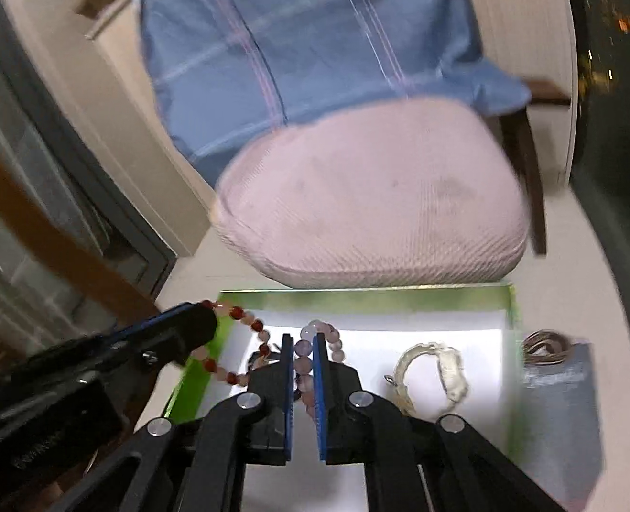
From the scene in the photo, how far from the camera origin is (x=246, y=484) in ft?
0.67

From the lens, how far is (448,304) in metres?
0.21

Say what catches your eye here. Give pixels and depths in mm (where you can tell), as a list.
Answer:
- wooden chair (23, 225)
- coiled brown bracelet (543, 343)
- cream bangle (433, 368)
- green box (512, 311): 171 mm
- pale pink bead bracelet (304, 364)

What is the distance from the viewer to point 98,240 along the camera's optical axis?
1.18 metres

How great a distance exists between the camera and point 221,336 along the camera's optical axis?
287 millimetres

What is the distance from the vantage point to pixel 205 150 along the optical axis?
0.74m

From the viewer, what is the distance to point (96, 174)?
0.88 metres

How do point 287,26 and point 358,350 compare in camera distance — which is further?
point 287,26

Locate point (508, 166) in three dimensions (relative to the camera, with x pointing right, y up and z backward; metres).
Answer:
(0.228, 0.107, -0.280)

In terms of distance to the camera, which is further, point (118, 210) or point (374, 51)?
point (118, 210)

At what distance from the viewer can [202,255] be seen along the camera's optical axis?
4.086ft

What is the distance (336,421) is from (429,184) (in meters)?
0.26

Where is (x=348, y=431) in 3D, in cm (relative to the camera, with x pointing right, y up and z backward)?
(0.9, -4.7, -6.9)

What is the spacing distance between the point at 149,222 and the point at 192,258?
0.26 meters

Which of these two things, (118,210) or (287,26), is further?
(118,210)

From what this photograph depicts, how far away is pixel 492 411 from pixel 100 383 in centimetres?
23.9

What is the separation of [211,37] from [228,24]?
0.06 m

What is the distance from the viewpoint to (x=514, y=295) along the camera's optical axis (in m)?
0.17
